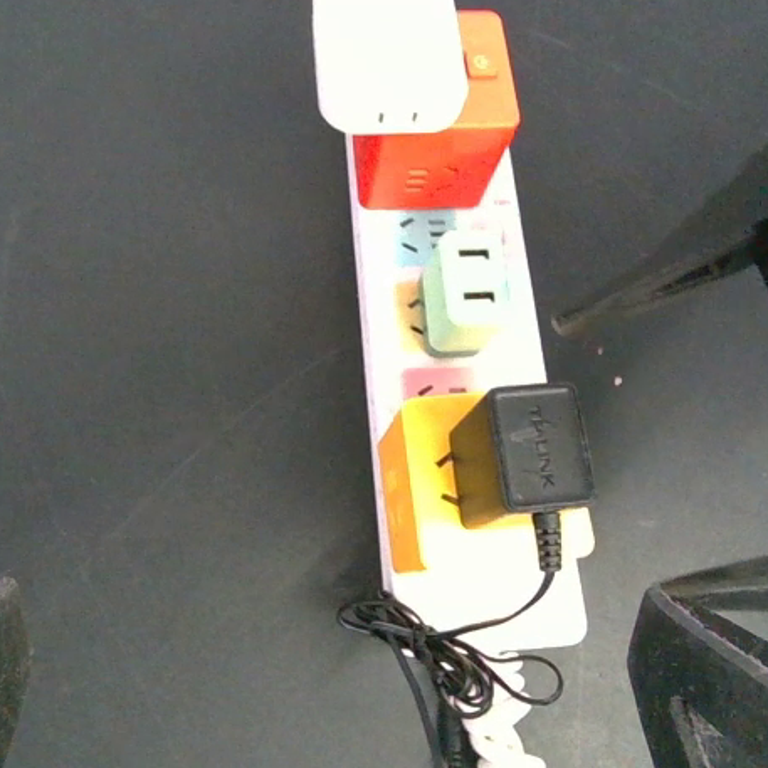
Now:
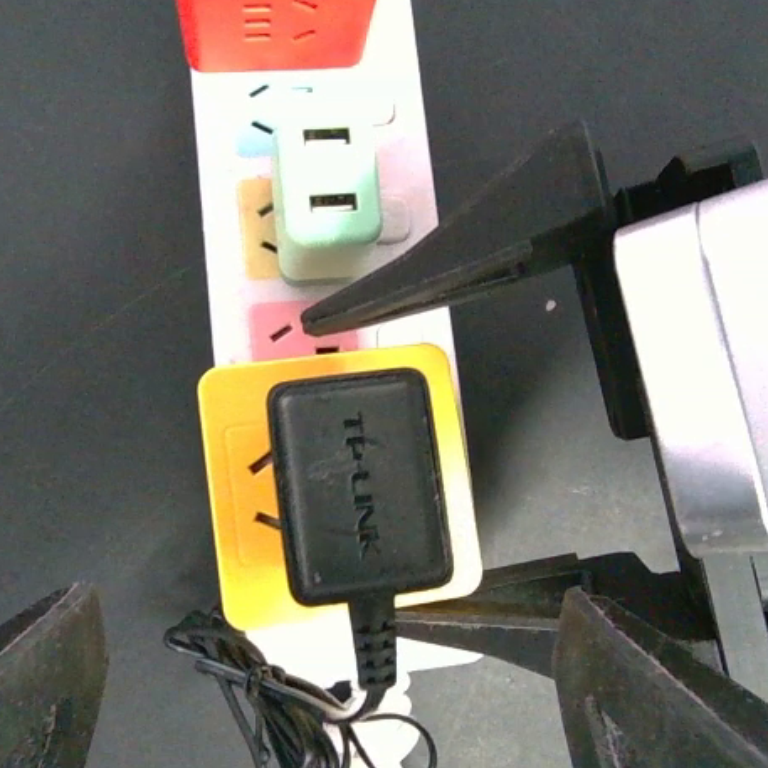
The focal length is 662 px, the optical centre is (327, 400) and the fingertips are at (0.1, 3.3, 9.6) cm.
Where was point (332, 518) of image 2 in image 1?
[526, 464]
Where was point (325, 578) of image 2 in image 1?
[524, 497]
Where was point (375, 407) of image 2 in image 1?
[548, 402]
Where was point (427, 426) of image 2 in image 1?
[577, 415]
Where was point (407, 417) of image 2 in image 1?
[567, 408]
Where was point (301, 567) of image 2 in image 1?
[511, 489]
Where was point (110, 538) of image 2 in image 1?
[285, 546]
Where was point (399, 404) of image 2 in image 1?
[562, 400]
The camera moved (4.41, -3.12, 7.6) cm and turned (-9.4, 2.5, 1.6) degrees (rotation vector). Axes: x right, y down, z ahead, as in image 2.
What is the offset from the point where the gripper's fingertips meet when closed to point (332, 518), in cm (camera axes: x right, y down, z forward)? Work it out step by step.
In image 1: (526, 464)
Lens distortion: small
Corrected for the turn = (526, 464) rotated by (9.4, -2.5, -1.6) degrees = (495, 350)
Shift in y = 350 - 518 = -168 px
Pixels from centre = 350 - 400 = -50 px
Depth = (focal length * move down - pixels from centre * move ahead) / shift = (662 * (-3.12) - (-50) * 7.6) / (-168) = (-2065.44 - (-380)) / (-168) = -1685.44 / (-168) = 10.0 cm
Right of the camera = (x - centre x) * depth / focal length = (332 - 327) * 10.0 / 662 = 0.1 cm
Down from the camera = (y - centre y) * depth / focal length = (518 - 400) * 10.0 / 662 = 1.8 cm
Offset = (right, down, depth) - fingertips = (0.1, 1.8, 10.0) - (0.1, 3.3, 9.6) = (0.0, -1.5, 0.4) cm
Is that point where the fingertips would close? maybe
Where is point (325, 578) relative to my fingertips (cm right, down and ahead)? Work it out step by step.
In image 1: (524, 497)
Lens distortion: small
Corrected for the turn = (524, 497) rotated by (9.4, -2.5, -1.6) degrees = (492, 382)
Shift in y = 382 - 578 = -196 px
Pixels from centre = 382 - 400 = -18 px
Depth = (focal length * move down - pixels from centre * move ahead) / shift = (662 * (-3.12) - (-18) * 7.6) / (-196) = (-2065.44 - (-136.8)) / (-196) = -1928.64 / (-196) = 9.8 cm
Right of the camera = (x - centre x) * depth / focal length = (325 - 327) * 9.8 / 662 = 0.0 cm
Down from the camera = (y - centre y) * depth / focal length = (578 - 400) * 9.8 / 662 = 2.6 cm
Offset = (right, down, depth) - fingertips = (0.0, 2.6, 9.8) - (0.1, 3.3, 9.6) = (-0.1, -0.7, 0.2) cm
Is that point where the fingertips would close? maybe
